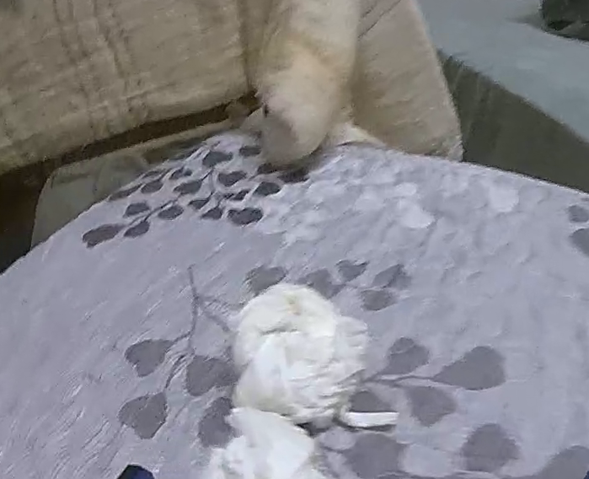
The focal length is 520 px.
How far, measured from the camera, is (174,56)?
0.427 metres

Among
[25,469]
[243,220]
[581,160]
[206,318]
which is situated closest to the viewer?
[25,469]

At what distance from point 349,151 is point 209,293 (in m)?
0.181

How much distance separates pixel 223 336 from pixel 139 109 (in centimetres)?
28.1

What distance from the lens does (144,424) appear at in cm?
20.2

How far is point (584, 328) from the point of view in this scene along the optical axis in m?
0.212

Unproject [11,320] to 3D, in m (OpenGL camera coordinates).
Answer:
(-0.174, -0.041, -0.278)

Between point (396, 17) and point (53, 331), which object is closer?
point (53, 331)

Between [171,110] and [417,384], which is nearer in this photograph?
[417,384]

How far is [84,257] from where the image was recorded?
323 mm

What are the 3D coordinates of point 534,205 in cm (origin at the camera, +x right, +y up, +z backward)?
(14.8, 2.5, -29.9)

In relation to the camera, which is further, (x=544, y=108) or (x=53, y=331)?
(x=544, y=108)

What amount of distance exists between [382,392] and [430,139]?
1.292ft

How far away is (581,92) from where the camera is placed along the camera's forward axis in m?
0.654

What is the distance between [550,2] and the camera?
3.872ft

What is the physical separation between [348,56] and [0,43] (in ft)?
0.987

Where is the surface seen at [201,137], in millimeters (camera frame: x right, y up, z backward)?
(-88, 97, -476)

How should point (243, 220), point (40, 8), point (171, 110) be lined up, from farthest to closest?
point (171, 110) → point (40, 8) → point (243, 220)

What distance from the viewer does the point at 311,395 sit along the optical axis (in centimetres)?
17.7

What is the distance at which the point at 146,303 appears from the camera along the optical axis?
27.2 cm

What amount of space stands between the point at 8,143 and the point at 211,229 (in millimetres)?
257

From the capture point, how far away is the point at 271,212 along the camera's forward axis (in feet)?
1.102

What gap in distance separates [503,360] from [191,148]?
34.6 centimetres
